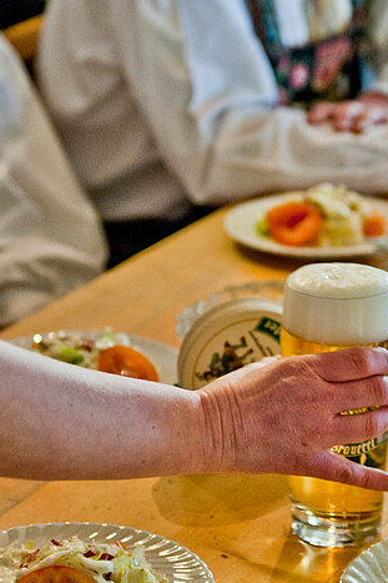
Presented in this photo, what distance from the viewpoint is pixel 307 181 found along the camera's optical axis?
2421 millimetres

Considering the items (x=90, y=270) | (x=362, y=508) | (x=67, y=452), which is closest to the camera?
(x=67, y=452)

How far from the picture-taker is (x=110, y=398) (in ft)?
3.66

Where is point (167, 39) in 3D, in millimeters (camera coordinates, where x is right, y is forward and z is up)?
(-51, 2655, 495)

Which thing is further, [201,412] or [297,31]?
[297,31]

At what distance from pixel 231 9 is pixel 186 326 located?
3.71 ft

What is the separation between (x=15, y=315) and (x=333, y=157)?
0.68 m

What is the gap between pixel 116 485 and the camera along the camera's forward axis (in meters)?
1.47

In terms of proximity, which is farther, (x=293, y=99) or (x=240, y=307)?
(x=293, y=99)

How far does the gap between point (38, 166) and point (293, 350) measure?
1.51m

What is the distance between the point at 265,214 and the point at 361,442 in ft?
3.36

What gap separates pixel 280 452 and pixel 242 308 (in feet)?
1.03

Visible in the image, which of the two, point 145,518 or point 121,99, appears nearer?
point 145,518

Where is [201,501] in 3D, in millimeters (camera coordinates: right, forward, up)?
(8, 1426, -221)

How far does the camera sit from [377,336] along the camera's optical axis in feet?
4.16

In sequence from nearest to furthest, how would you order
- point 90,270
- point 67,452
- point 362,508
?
1. point 67,452
2. point 362,508
3. point 90,270

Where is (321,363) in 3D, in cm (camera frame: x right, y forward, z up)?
(11, 121, -7)

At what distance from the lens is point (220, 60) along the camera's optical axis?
106 inches

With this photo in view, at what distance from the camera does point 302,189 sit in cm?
244

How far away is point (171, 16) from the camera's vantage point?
2.67 meters

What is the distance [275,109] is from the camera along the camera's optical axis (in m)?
2.65

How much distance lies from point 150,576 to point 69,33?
190cm

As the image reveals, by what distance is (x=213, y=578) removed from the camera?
1.23 metres
